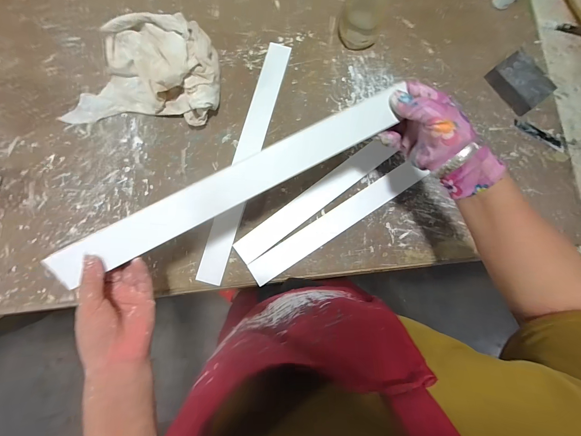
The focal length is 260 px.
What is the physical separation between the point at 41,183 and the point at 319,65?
0.529 m

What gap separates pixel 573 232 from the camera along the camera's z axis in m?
0.456

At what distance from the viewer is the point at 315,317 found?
0.835 ft

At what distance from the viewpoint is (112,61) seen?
1.418 ft

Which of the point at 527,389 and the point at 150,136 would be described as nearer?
the point at 527,389

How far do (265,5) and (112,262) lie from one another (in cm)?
51.6

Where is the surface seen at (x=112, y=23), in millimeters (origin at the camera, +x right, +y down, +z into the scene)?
(-278, -304, 405)

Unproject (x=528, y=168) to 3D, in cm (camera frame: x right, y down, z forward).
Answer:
(43.7, -9.0, 47.5)

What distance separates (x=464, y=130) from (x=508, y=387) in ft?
0.772

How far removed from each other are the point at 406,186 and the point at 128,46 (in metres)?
0.512

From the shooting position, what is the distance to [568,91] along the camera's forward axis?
1.730 feet

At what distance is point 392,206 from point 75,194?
1.780 ft

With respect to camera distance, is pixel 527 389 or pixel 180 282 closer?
pixel 527 389

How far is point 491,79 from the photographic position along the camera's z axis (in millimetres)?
485

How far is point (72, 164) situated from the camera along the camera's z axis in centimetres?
44.3

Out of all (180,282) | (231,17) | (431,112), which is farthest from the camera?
(231,17)

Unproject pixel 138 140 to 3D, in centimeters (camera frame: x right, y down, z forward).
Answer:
(-26.6, -13.5, 45.2)

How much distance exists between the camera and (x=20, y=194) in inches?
17.09

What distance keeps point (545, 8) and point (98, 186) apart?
3.124ft

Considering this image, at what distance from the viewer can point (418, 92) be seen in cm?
30.7

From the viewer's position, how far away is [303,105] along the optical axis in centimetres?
47.0

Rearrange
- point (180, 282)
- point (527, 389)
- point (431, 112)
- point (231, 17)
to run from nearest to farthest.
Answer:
point (527, 389)
point (431, 112)
point (180, 282)
point (231, 17)

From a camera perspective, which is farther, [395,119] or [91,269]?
[395,119]
